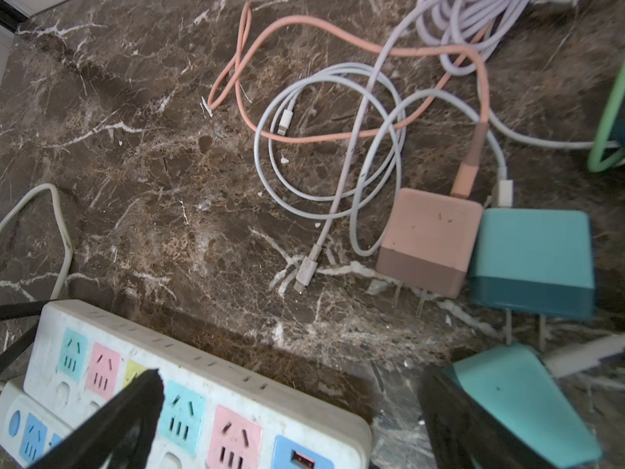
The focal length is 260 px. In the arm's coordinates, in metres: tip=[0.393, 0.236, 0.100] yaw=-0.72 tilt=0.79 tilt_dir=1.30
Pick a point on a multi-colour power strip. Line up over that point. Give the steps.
Multi-colour power strip: pixel (234, 421)
Where the gripper would land: (339, 343)
Error right in the picture ≈ -0.059 m
Error up in the picture ≈ -0.039 m
Picture right, in the arm's axes = (cos(yaw), sin(yaw)) = (cos(-0.72), sin(-0.72)) = (0.752, -0.659)
Picture up, in the arm's axes = (-sin(yaw), cos(yaw)) = (0.659, 0.752)
Move = error right × picture right + error up × picture up = -0.059 × (0.752, -0.659) + (-0.039) × (0.659, 0.752) = (-0.070, 0.010) m
Goal = tip + move = (0.393, 0.236) + (-0.070, 0.010) = (0.323, 0.246) m
Distance to move = √((-0.070)² + 0.010²) = 0.071 m
Lined up already (within 0.02 m)? 0.071 ≥ 0.02, so no
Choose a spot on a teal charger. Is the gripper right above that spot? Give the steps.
Teal charger: pixel (531, 262)
Where the gripper would land: (339, 343)
Error right in the picture ≈ 0.095 m
Error up in the picture ≈ 0.042 m
Picture right, in the arm's axes = (cos(yaw), sin(yaw)) = (cos(-0.72), sin(-0.72)) = (0.752, -0.659)
Picture up, in the arm's axes = (-sin(yaw), cos(yaw)) = (0.659, 0.752)
Move = error right × picture right + error up × picture up = 0.095 × (0.752, -0.659) + 0.042 × (0.659, 0.752) = (0.099, -0.031) m
Goal = tip + move = (0.393, 0.236) + (0.099, -0.031) = (0.492, 0.205) m
Distance to move = √(0.099² + (-0.031)²) = 0.104 m
Lined up (within 0.02 m)? 0.104 ≥ 0.02, so no
